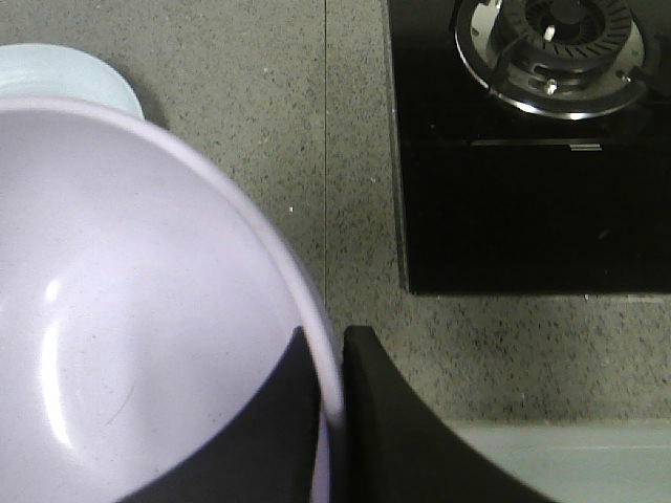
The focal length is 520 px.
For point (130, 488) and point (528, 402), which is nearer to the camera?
point (130, 488)

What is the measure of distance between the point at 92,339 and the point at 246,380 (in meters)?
0.05

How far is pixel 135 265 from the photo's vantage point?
0.15 m

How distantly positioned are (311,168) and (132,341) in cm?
29.0

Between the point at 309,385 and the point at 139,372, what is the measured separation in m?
0.08

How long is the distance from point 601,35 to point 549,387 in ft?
1.00

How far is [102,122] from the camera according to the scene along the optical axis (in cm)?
11.4

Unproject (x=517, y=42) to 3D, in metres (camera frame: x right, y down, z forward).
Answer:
(0.153, -0.163, 0.438)

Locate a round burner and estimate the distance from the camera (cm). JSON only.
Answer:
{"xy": [555, 47], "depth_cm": 43.3}

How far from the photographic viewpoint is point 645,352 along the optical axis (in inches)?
13.84

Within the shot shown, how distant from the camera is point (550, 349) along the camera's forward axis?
35.3 cm

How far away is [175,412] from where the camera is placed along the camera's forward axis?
5.68 inches

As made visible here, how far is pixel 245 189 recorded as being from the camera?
1.355ft

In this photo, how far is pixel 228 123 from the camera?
44.3 cm

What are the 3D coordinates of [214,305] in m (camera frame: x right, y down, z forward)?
(-0.033, 0.019, 0.140)

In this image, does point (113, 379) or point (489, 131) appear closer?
point (113, 379)

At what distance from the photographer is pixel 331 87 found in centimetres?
46.2

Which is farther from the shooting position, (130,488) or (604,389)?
(604,389)
